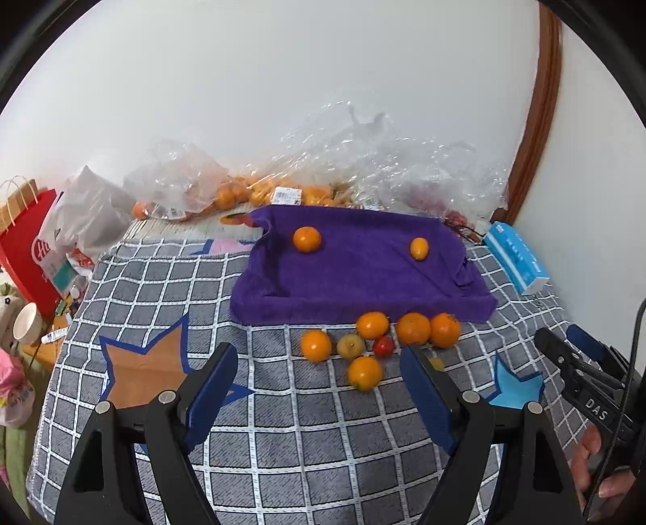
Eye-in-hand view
the spot at pixel (164, 123) → the oval orange fruit located at (419, 247) length = 562 mm
the purple towel located at (363, 275) depth value = 349 mm
Euclidean the purple towel located at (363, 275)–the blue tissue pack located at (517, 259) = 323 mm
true distance the spot at pixel (303, 82) to the spot at pixel (206, 103) = 198 mm
Euclidean the spot at pixel (425, 177)–the spot at pixel (128, 221) = 585 mm
